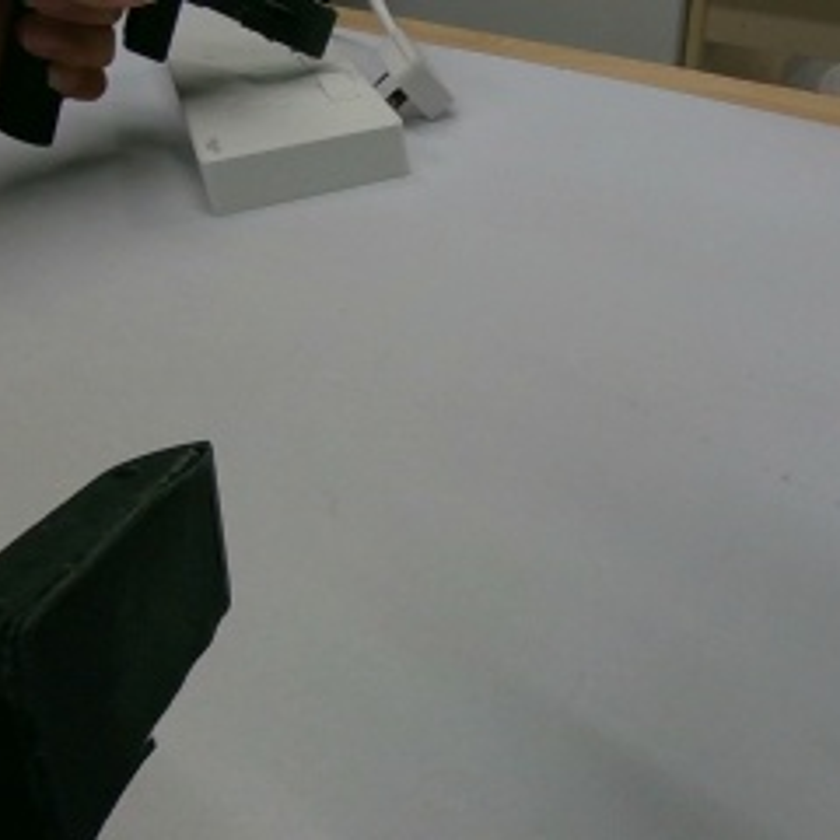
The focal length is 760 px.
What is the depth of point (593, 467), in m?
0.205
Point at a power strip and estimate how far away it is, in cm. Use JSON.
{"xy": [295, 127], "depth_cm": 32.2}
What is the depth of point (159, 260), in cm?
29.3
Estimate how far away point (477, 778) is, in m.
0.146
